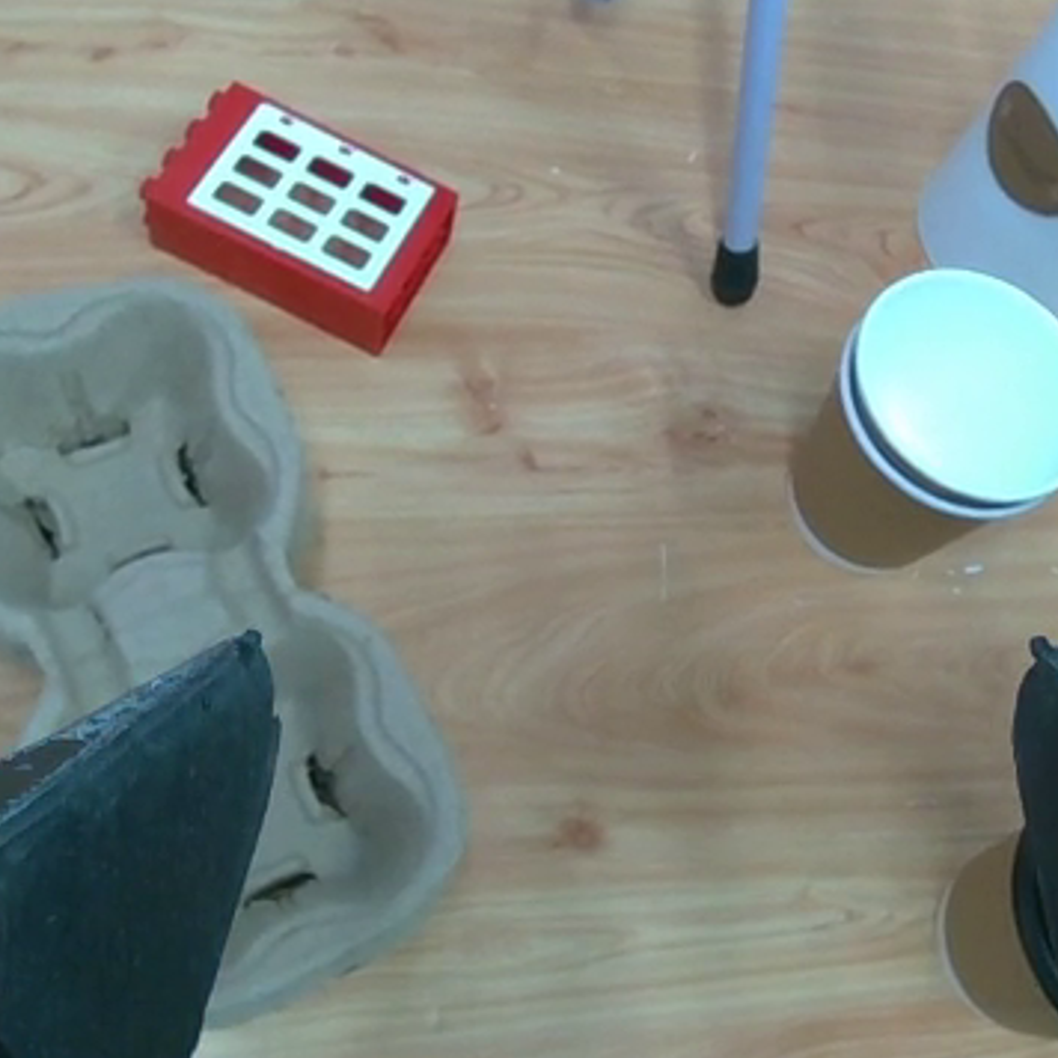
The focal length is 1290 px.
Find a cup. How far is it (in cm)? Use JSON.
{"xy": [952, 435], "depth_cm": 42.0}
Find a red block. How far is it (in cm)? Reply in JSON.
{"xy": [277, 203], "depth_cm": 47.2}
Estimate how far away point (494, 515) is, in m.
0.481
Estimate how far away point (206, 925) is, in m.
0.125
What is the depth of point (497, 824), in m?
0.436
